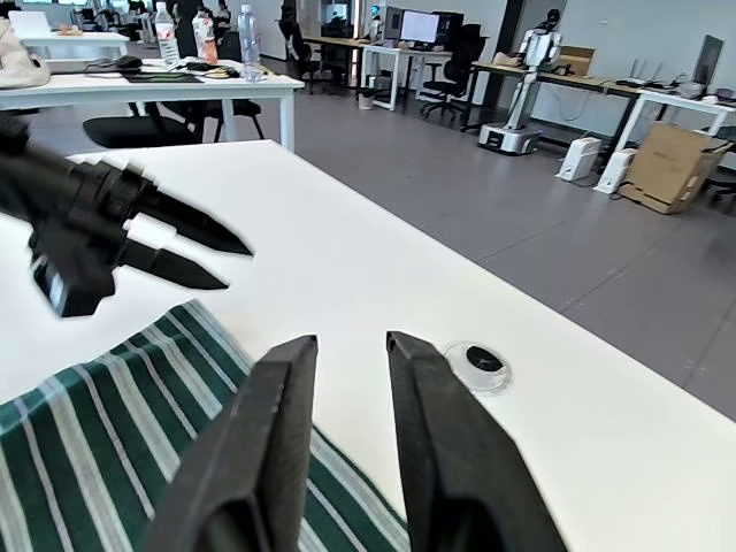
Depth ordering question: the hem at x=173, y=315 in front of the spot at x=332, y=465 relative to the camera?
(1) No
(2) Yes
(1) No
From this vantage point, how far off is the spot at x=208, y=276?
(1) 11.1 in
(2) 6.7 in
(1) 11.1 in
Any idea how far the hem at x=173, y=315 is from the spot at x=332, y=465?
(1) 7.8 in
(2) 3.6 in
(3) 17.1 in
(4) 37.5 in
(1) 7.8 in
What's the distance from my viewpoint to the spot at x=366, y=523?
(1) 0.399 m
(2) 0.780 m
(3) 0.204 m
(3) 0.204 m
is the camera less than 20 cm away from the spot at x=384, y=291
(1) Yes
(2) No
(2) No
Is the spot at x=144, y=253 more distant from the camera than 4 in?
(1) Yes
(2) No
(1) Yes
